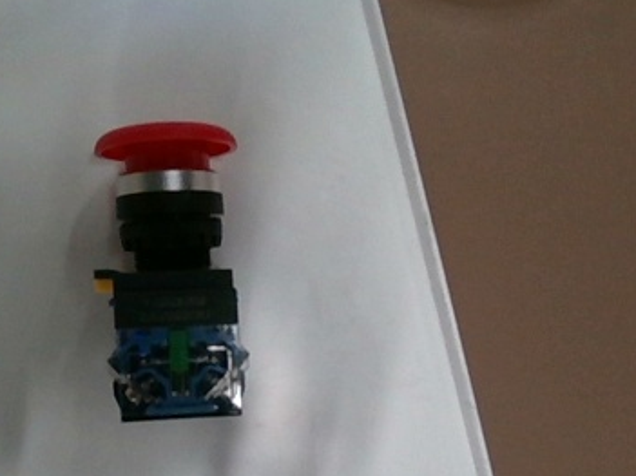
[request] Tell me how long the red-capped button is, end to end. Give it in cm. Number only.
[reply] 3.9
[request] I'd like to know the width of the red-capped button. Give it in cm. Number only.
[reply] 1.2
